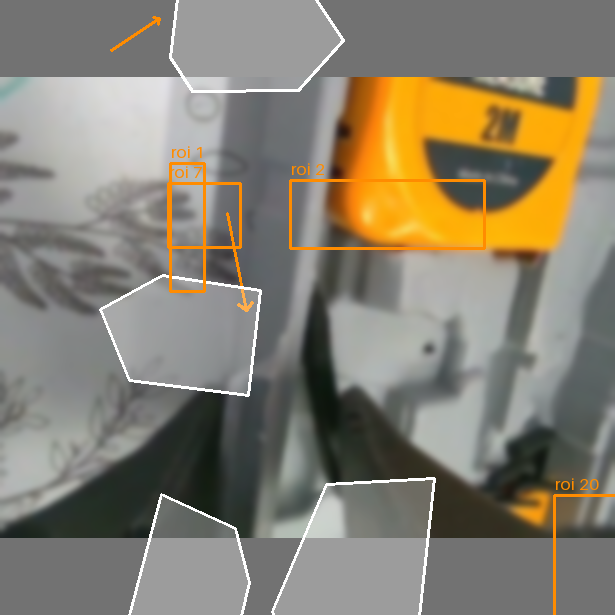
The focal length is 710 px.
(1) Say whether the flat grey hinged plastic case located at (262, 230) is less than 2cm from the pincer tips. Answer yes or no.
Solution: No.
